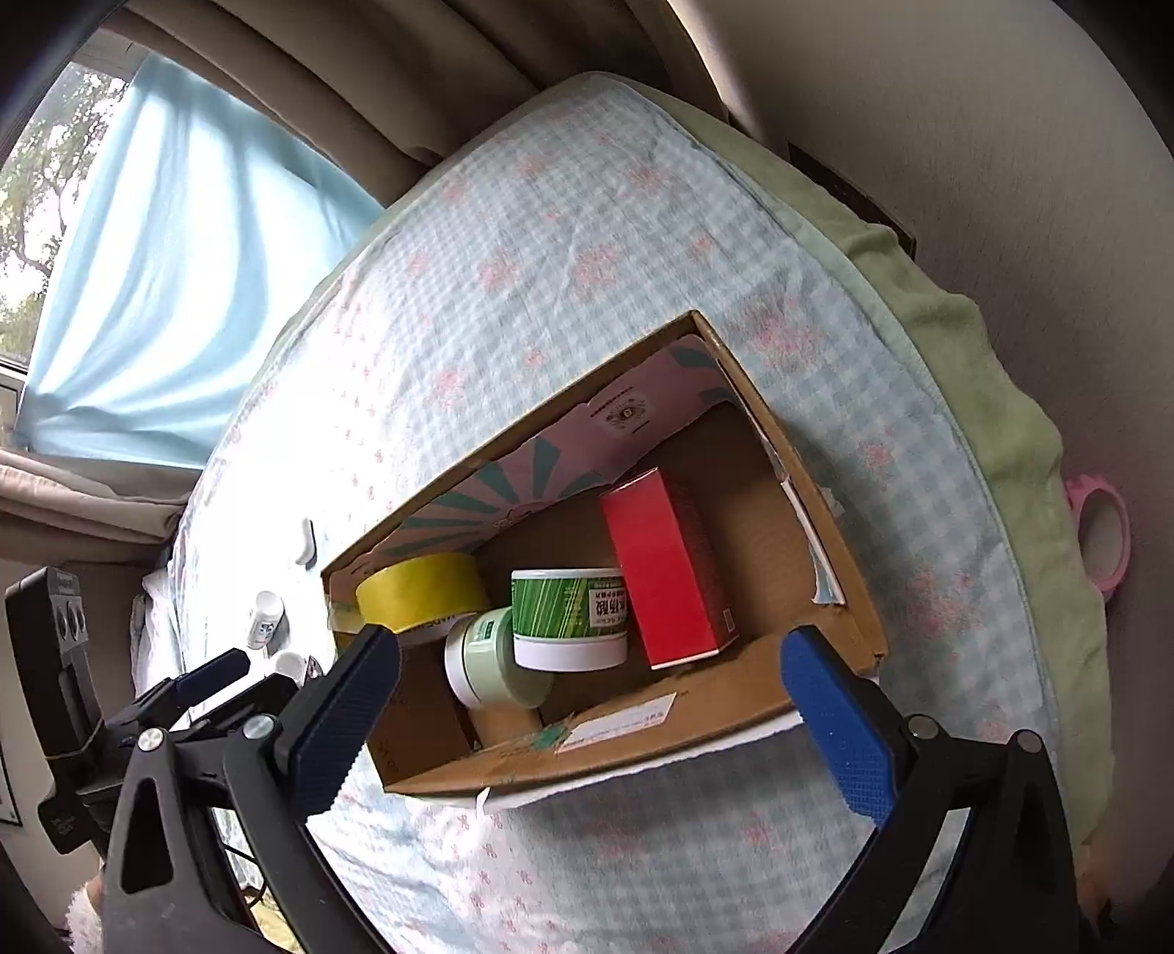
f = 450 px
Report the vector from the camera to the yellow tape roll as three numbers in m, with axes x right, y down, z forward.
-0.108, 0.057, 0.268

